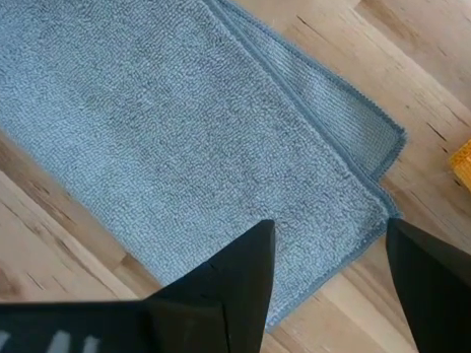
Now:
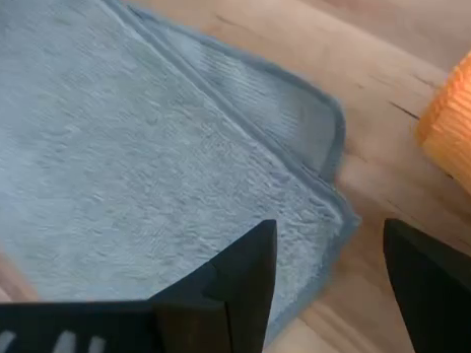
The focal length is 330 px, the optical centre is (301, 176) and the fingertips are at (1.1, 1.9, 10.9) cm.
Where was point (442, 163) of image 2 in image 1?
[466, 182]
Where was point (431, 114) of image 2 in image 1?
[468, 150]
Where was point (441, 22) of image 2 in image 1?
out of view
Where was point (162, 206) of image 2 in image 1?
[237, 182]
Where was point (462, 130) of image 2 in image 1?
out of view
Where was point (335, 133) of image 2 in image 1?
[391, 148]
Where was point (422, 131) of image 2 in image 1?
[458, 158]
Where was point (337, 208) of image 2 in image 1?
[384, 203]
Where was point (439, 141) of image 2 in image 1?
[468, 168]
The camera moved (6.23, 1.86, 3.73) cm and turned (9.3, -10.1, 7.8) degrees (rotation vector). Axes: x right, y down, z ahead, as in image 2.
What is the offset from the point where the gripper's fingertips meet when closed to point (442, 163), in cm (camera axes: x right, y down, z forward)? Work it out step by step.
In image 1: (466, 182)
Lens distortion: small
With the camera's turn undone = (466, 182) rotated by (-9.3, 10.1, -7.8) degrees = (552, 210)
Parallax in x = 552 - 442 = 110 px
Pixels from centre = 552 - 301 = 251 px
Depth = (focal length * move right - pixels from centre * move ahead) / parallax = (330 * 6.23 - 251 * 3.73) / 110 = (2055.9 - 936.23) / 110 = 1119.67 / 110 = 10.2 cm
Right of the camera = (x - centre x) * depth / focal length = (442 - 301) * 10.2 / 330 = 4.4 cm
Down from the camera = (y - centre y) * depth / focal length = (163 - 176) * 10.2 / 330 = -0.4 cm
Offset = (right, down, depth) - fingertips = (4.4, -0.4, 10.2) - (1.1, 1.9, 10.9) = (3.3, -2.3, -0.7) cm
Would the fingertips close on that exact spot? no
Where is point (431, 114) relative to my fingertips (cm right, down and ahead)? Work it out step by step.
In image 1: (468, 150)
Lens distortion: small
With the camera's turn undone = (468, 150) rotated by (-9.3, 10.1, -7.8) degrees = (546, 175)
Parallax in x = 546 - 431 = 115 px
Pixels from centre = 546 - 301 = 245 px
Depth = (focal length * move right - pixels from centre * move ahead) / parallax = (330 * 6.23 - 245 * 3.73) / 115 = (2055.9 - 913.85) / 115 = 1142.05 / 115 = 9.9 cm
Right of the camera = (x - centre x) * depth / focal length = (431 - 301) * 9.9 / 330 = 3.9 cm
Down from the camera = (y - centre y) * depth / focal length = (114 - 176) * 9.9 / 330 = -1.9 cm
Offset = (right, down, depth) - fingertips = (3.9, -1.9, 9.9) - (1.1, 1.9, 10.9) = (2.8, -3.8, -1.0) cm
Would the fingertips close on that exact spot? no
